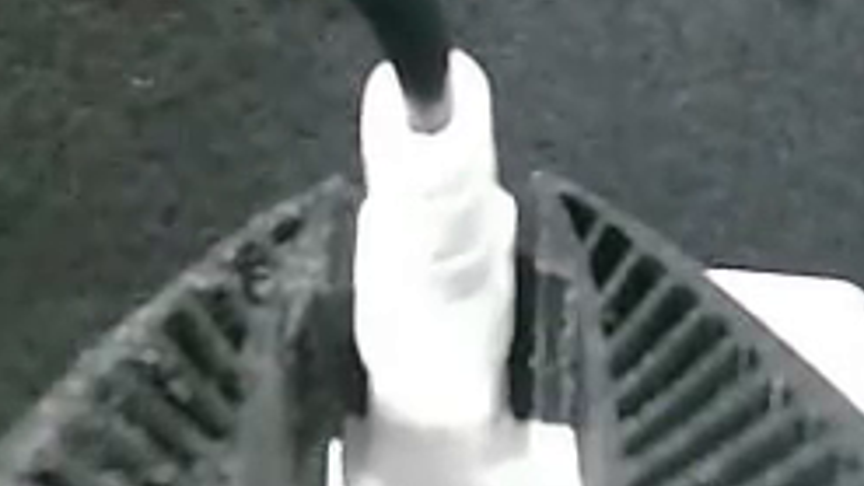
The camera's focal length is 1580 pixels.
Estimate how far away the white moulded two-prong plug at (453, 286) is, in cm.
12.1
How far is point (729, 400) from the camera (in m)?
0.101
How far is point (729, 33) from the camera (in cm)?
17.5
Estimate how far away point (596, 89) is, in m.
0.171
